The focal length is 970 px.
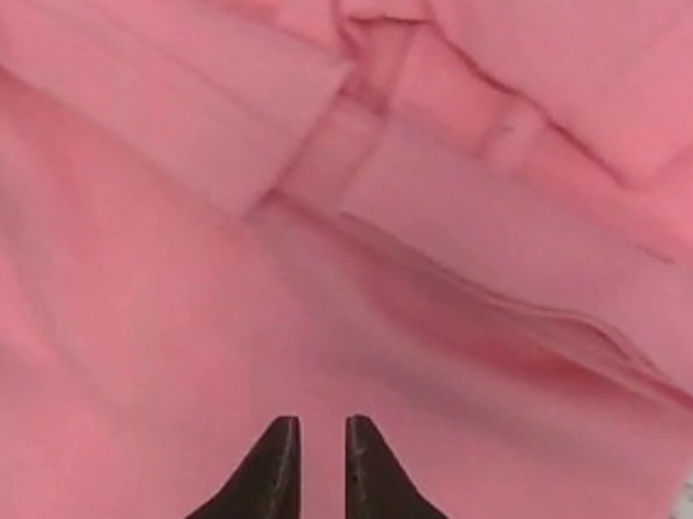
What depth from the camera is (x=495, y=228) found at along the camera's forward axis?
21.4 cm

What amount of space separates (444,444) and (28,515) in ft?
0.357

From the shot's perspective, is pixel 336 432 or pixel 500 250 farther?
pixel 336 432

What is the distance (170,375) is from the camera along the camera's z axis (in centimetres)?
23.8

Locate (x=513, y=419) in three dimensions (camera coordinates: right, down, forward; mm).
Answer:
(40, 38, 229)

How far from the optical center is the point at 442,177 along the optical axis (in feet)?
0.714

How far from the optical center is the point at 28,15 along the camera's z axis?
0.233 m

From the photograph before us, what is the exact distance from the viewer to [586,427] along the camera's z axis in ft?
0.740

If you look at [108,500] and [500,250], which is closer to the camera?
[500,250]

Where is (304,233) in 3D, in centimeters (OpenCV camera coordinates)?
(-1.0, -0.6, 23.3)

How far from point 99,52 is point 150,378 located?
8.0 centimetres

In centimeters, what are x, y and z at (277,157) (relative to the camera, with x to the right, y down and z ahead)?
(-1.5, -2.3, 21.8)

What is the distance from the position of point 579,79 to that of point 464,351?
0.219 ft

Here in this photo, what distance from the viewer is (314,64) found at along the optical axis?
0.224m

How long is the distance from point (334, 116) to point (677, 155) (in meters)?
0.078

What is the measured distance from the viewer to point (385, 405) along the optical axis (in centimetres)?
23.3

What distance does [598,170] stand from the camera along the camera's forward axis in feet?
0.742

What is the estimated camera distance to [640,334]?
0.669 ft

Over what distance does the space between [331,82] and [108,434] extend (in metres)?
0.103

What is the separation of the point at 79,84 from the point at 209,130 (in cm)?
3.6
